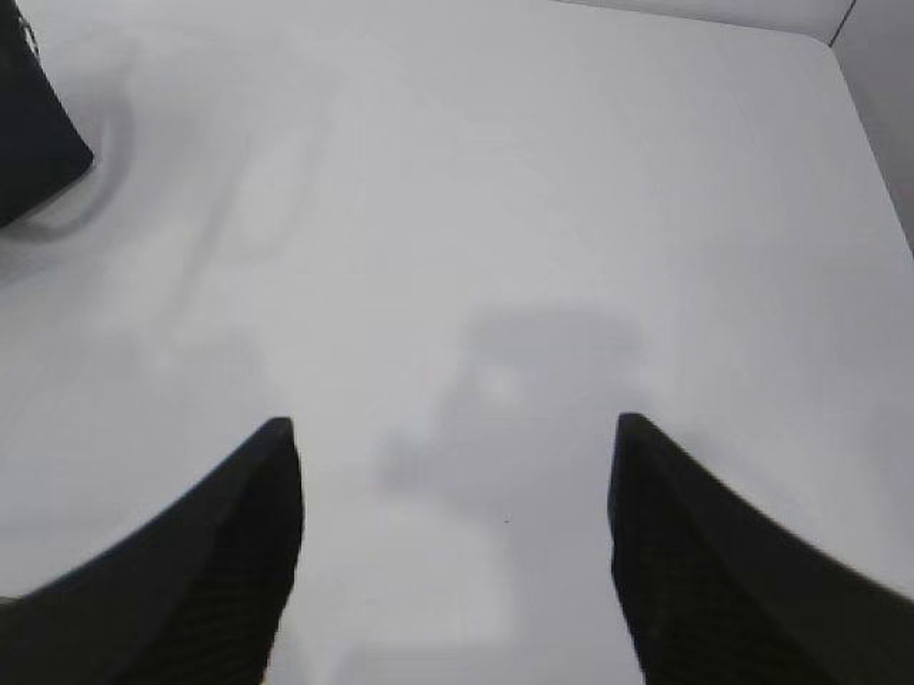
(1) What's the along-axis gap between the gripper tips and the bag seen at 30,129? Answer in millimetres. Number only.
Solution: 335
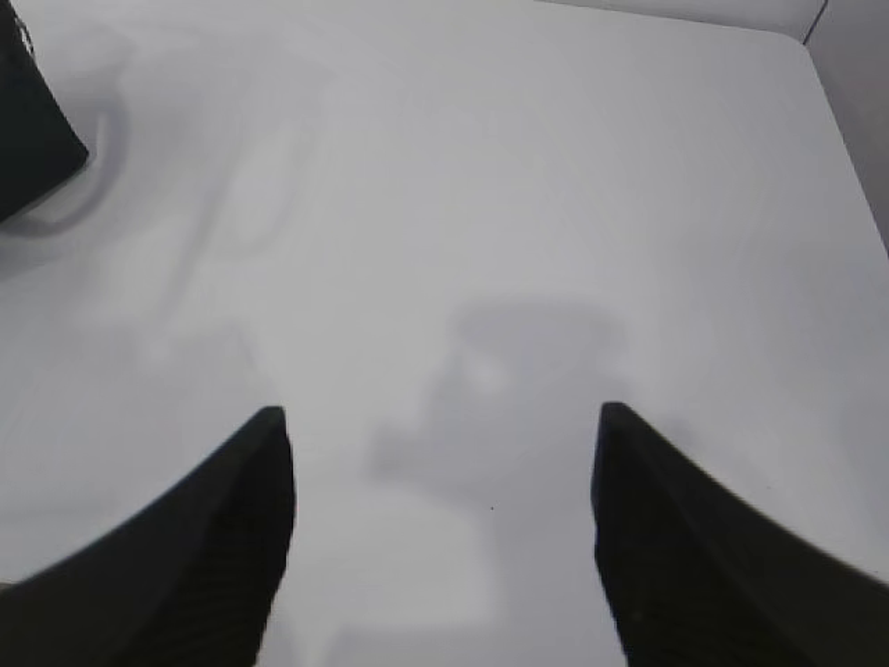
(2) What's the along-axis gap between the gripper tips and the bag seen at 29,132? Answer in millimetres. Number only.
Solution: 336
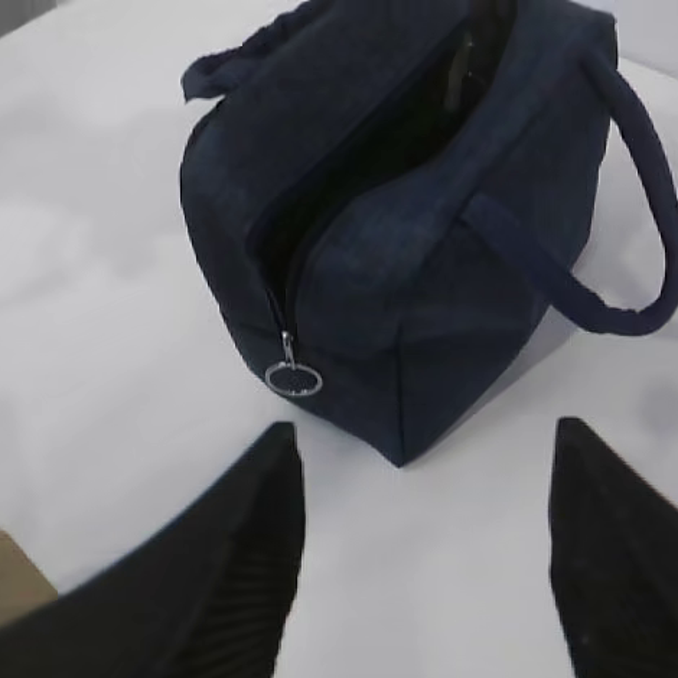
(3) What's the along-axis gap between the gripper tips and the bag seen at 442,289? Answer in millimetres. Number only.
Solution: 179
